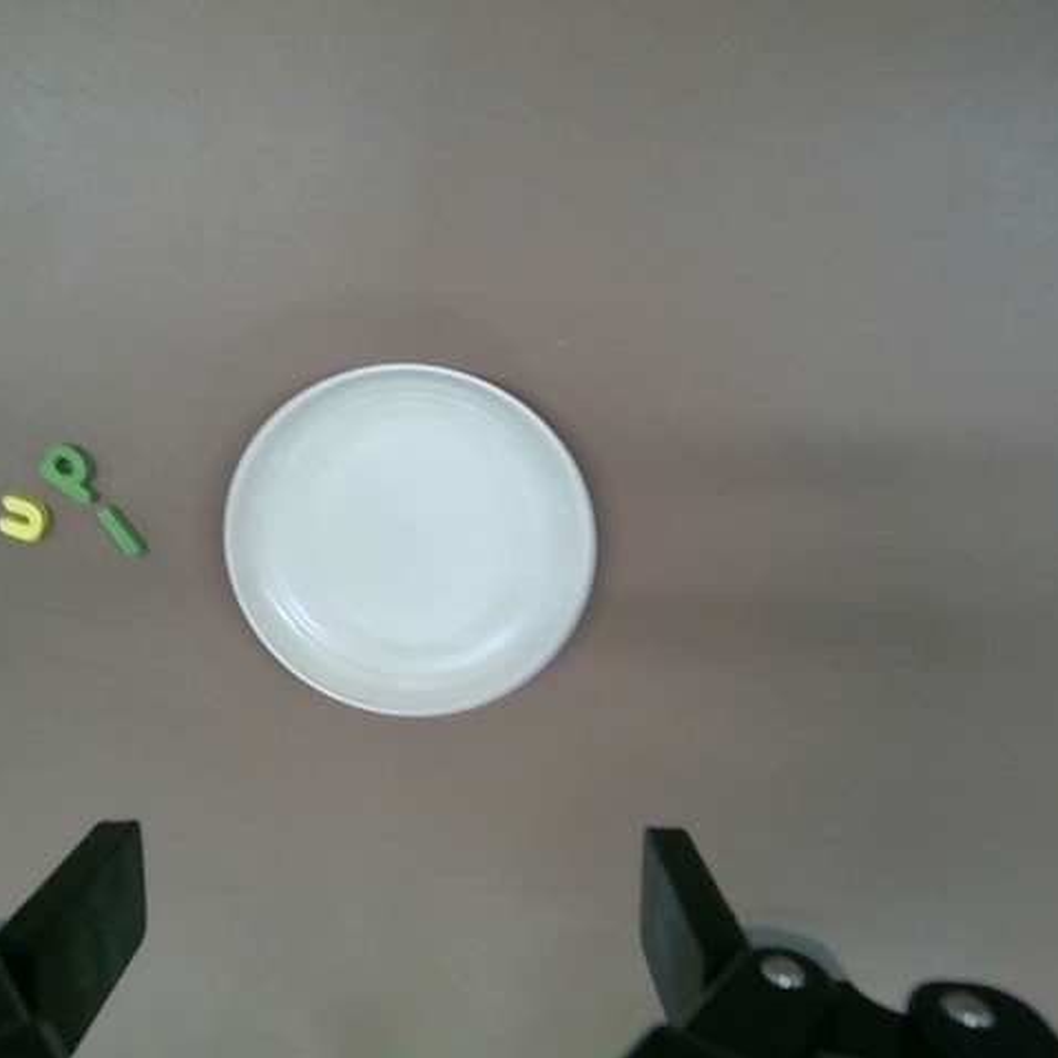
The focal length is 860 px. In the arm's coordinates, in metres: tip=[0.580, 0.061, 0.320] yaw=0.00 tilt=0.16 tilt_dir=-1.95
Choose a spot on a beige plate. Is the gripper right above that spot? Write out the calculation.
Beige plate: at (410, 541)
Spot straight below the gripper: (466, 489)
Gap right in the picture: about -0.031 m
Gap up in the picture: about -0.030 m
Picture right, in the arm's axes = (cos(yaw), sin(yaw)) = (cos(0.00), sin(0.00)) = (1.000, 0.000)
Picture up, in the arm's axes = (-sin(yaw), cos(yaw)) = (0.000, 1.000)
Move = gap right * picture right + gap up * picture up = -0.031 * (1.000, 0.000) + (-0.030) * (0.000, 1.000) = (-0.031, -0.030) m
Goal = tip + move = (0.580, 0.061) + (-0.031, -0.030) = (0.549, 0.031) m
Length of the move = sqrt((-0.031)^2 + (-0.030)^2) = 0.043 m
Lined up (within 0.02 m)? 0.043 >= 0.02, so no
